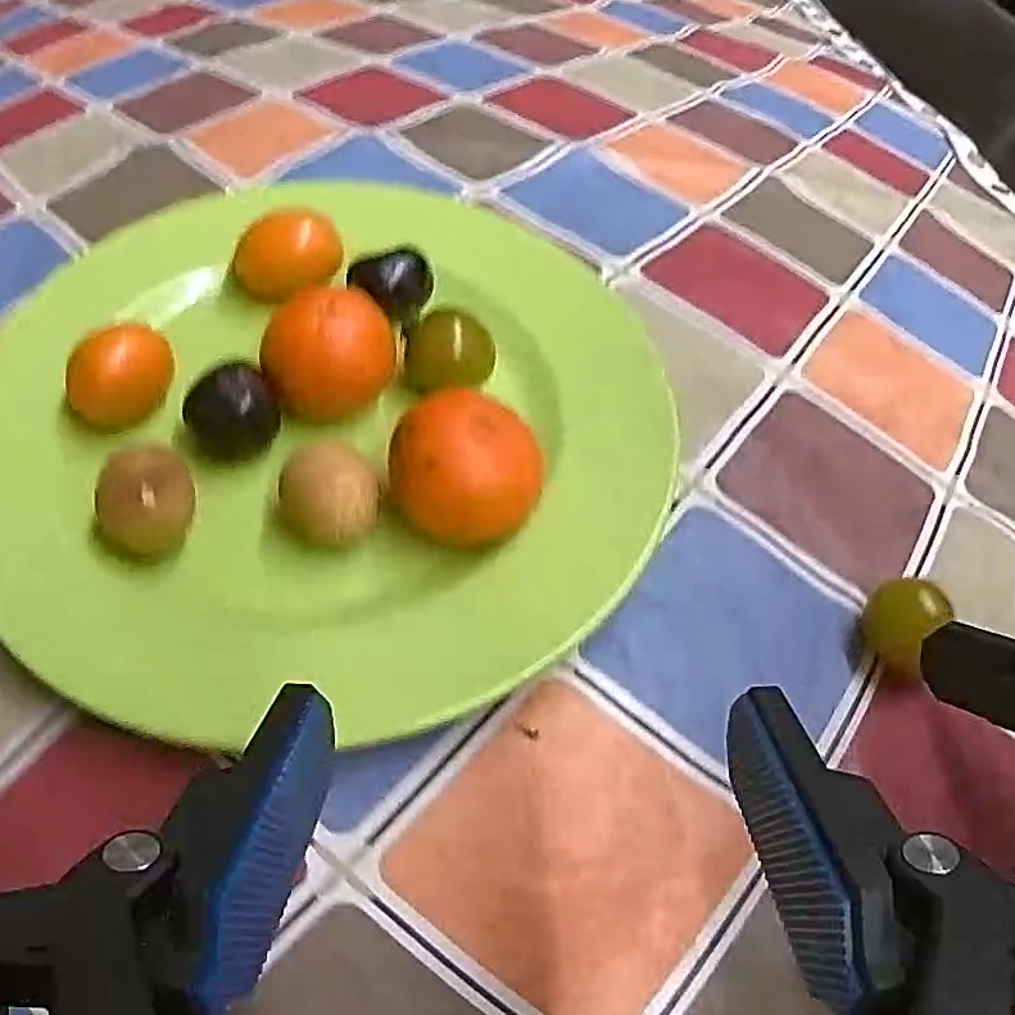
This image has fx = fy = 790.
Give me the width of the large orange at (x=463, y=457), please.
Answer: I'd say 1.6 inches.
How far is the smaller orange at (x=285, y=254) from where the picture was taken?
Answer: Around 9.7 inches.
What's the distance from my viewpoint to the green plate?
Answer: Roughly 7.2 inches from the viewpoint.
